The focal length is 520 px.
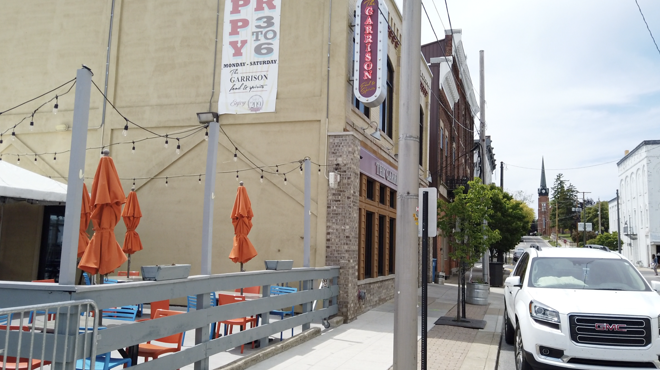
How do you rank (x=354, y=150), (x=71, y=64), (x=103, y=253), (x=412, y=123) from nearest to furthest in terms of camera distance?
(x=412, y=123) < (x=103, y=253) < (x=354, y=150) < (x=71, y=64)

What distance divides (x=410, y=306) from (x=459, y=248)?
7150mm

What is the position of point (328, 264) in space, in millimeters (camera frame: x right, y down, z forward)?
(-22, 1808, 11905)

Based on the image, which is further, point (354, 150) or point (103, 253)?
point (354, 150)

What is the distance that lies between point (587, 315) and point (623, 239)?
74184mm

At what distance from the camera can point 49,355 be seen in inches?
176

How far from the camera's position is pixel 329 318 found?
37.3 feet

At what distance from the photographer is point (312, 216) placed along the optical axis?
12249mm

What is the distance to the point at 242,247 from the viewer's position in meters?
10.6

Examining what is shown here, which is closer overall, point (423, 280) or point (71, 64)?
point (423, 280)

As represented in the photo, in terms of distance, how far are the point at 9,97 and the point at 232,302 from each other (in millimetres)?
11423

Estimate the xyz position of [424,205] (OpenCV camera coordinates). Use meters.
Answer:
(1.26, 0.27, 6.90)

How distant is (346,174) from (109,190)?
6.15m

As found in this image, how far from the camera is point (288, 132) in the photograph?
41.9 feet

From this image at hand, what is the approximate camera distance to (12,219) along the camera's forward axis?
14.9 m

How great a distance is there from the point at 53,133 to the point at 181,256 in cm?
547

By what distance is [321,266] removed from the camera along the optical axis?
1192 cm

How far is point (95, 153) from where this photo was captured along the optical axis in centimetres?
1418

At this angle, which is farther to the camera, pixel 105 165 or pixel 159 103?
pixel 159 103

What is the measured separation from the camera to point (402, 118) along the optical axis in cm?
592

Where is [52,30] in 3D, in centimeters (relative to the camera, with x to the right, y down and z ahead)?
(-806, -450, 1518)

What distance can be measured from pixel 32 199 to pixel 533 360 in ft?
37.4

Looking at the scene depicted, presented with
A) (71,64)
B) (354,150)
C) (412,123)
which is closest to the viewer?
(412,123)
